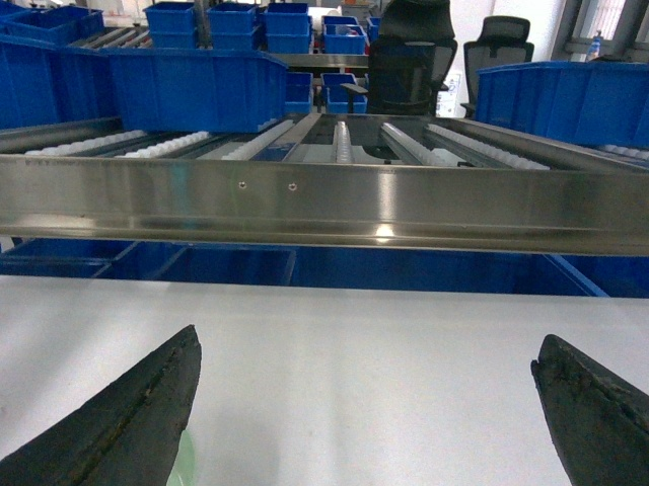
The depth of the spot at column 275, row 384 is 41.1cm.
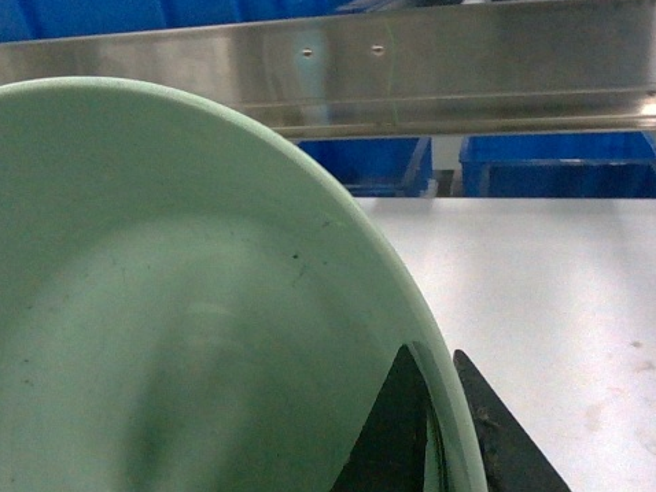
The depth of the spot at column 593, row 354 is 35.9cm.
